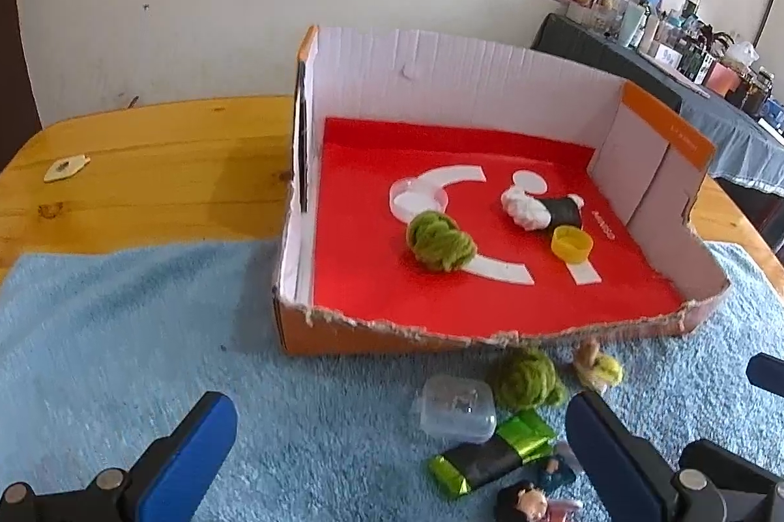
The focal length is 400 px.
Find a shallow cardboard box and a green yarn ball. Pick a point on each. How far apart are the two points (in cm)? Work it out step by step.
Shallow cardboard box: pixel (651, 159), depth ~ 27.7 cm
Green yarn ball: pixel (440, 247), depth ~ 22.7 cm
Gap across the image ~ 20.5 cm
Depth gap = 27.7 - 22.7 = 5.0 cm
Distance = sqrt(gap across the image**2 + depth gap**2) = sqrt(20.5**2 + 5.0**2) = 21.1 cm
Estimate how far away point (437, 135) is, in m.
0.328
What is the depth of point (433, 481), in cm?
16.4
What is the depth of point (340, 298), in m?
0.218
